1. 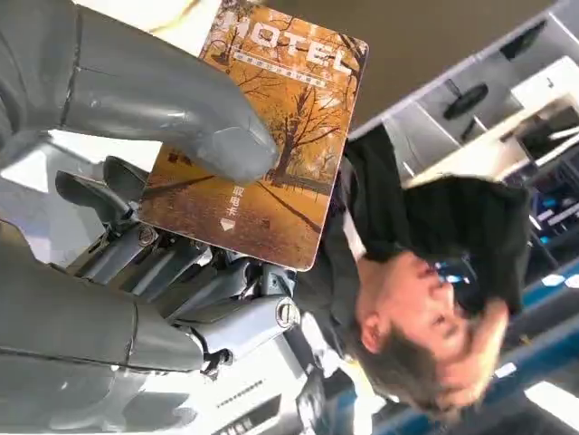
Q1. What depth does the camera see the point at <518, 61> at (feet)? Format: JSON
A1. {"result_ft": 8.8}

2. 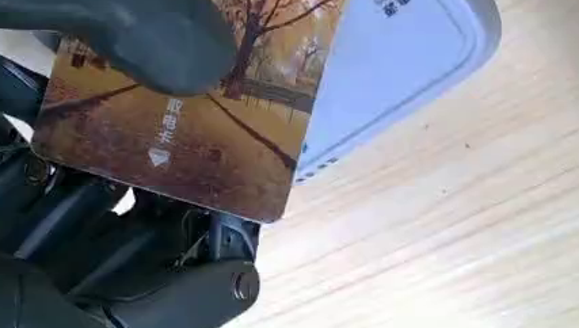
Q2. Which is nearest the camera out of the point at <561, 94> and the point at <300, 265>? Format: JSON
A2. {"result": "point at <561, 94>"}

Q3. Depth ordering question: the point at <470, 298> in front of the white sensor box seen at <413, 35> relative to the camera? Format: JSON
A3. {"result": false}

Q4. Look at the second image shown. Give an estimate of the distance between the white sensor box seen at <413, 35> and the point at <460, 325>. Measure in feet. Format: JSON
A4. {"result_ft": 0.5}

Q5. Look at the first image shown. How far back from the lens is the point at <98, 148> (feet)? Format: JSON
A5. {"result_ft": 1.8}

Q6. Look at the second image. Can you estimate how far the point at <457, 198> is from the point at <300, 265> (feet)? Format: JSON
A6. {"result_ft": 0.2}

